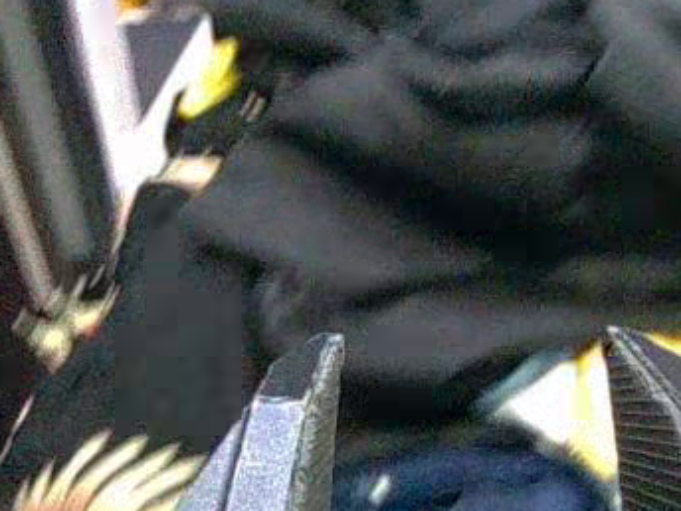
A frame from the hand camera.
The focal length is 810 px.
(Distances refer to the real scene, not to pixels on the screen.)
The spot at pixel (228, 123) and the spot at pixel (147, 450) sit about 14.9 cm from each other.
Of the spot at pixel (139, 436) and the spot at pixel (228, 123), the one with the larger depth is the spot at pixel (228, 123).
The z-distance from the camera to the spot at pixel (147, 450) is 26.9 cm.
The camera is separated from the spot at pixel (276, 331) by 25.5 cm.
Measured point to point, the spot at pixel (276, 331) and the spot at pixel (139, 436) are 6.2 cm apart.
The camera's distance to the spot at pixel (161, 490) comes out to 26.4 cm.
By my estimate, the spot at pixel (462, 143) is 26.5 cm from the camera.
